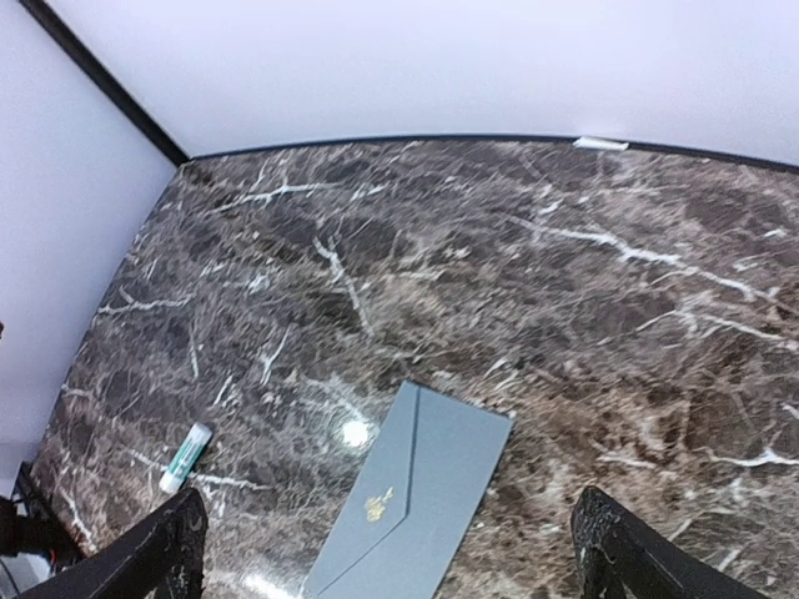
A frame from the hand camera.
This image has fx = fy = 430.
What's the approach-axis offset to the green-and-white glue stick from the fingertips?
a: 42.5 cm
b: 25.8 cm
b: 25.8 cm
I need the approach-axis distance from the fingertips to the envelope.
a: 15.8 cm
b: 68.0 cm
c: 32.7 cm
a: 15.8 cm
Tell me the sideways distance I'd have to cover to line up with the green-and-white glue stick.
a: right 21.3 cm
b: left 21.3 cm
b: left 21.3 cm
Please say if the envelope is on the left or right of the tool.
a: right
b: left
a: right
